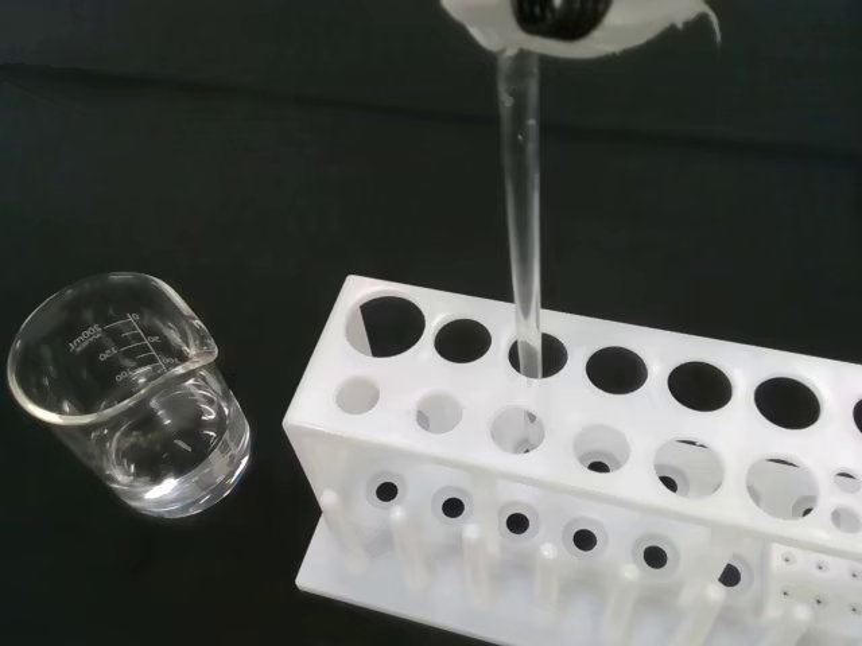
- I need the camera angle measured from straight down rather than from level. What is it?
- 36 deg
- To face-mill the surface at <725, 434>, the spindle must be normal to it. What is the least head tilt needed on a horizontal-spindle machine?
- 89 deg
